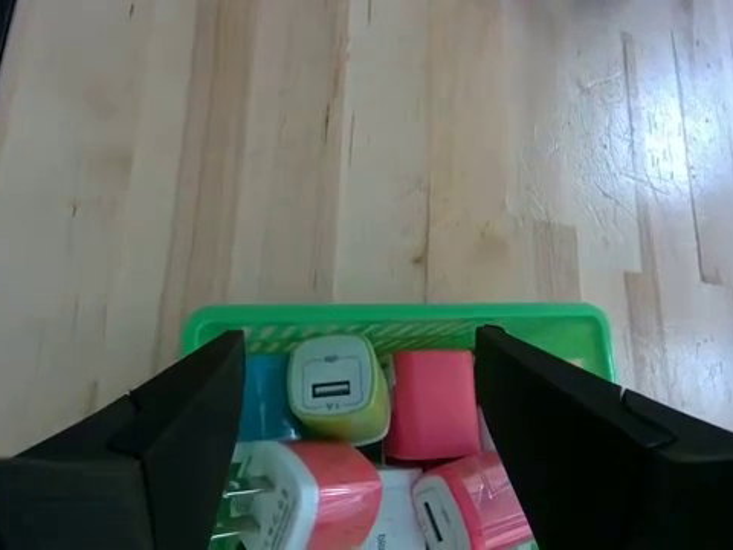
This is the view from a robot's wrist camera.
**Relative to the camera, is point (x=477, y=54) nearer than point (x=26, y=402)? Format: JSON**
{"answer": false}

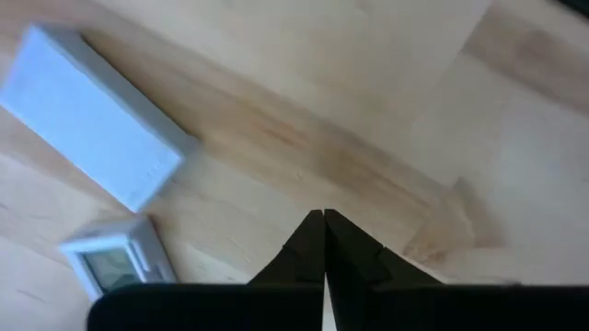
**Relative to the camera, is point (x=401, y=236) nearer than point (x=460, y=296)? Format: JSON**
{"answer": false}

